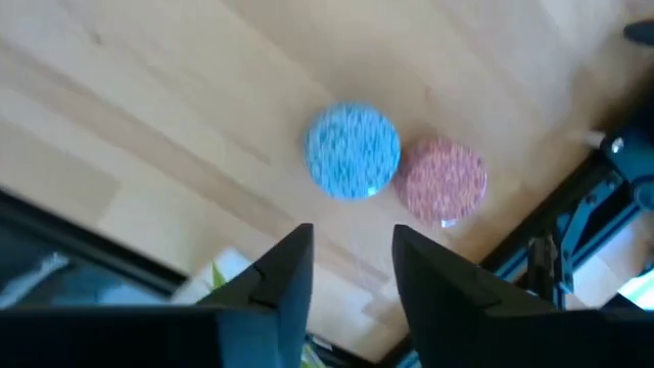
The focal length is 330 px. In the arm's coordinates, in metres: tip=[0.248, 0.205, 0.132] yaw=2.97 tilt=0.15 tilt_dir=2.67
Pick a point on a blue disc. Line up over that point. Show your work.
Blue disc: pixel (354, 150)
Spot straight below the gripper: (319, 147)
Gap right in the picture: about 0.022 m
Gap up in the picture: about -0.002 m
Picture right, in the arm's axes = (cos(yaw), sin(yaw)) = (cos(2.97), sin(2.97)) = (-0.985, 0.171)
Picture up, in the arm's axes = (-sin(yaw), cos(yaw)) = (-0.171, -0.985)
Move = gap right * picture right + gap up * picture up = 0.022 * (-0.985, 0.171) + (-0.002) * (-0.171, -0.985) = (-0.021, 0.006) m
Goal = tip + move = (0.248, 0.205) + (-0.021, 0.006) = (0.227, 0.211) m
Distance to move = sqrt((-0.021)^2 + 0.006^2) = 0.022 m
Lined up already (within 0.02 m)? 0.022 >= 0.02, so no
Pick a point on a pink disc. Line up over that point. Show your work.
Pink disc: pixel (442, 179)
Spot straight below the gripper: (319, 147)
Gap right in the picture: about 0.085 m
Gap up in the picture: about -0.026 m
Picture right, in the arm's axes = (cos(yaw), sin(yaw)) = (cos(2.97), sin(2.97)) = (-0.985, 0.171)
Picture up, in the arm's axes = (-sin(yaw), cos(yaw)) = (-0.171, -0.985)
Move = gap right * picture right + gap up * picture up = 0.085 * (-0.985, 0.171) + (-0.026) * (-0.171, -0.985) = (-0.079, 0.040) m
Goal = tip + move = (0.248, 0.205) + (-0.079, 0.040) = (0.169, 0.245) m
Distance to move = sqrt((-0.079)^2 + 0.040^2) = 0.089 m
Lined up already (within 0.02 m)? 0.089 >= 0.02, so no
